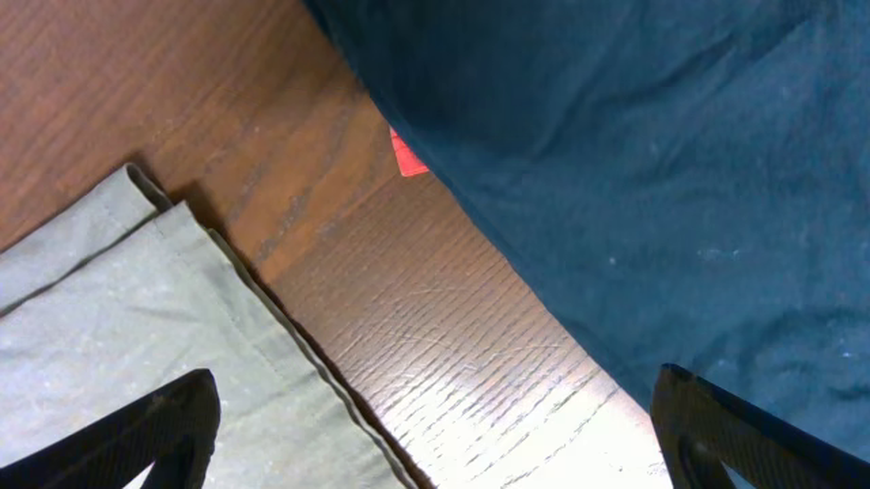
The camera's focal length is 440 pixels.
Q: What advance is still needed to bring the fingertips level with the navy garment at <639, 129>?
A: About 0.134 meters
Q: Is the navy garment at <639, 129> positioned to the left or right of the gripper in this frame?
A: Right
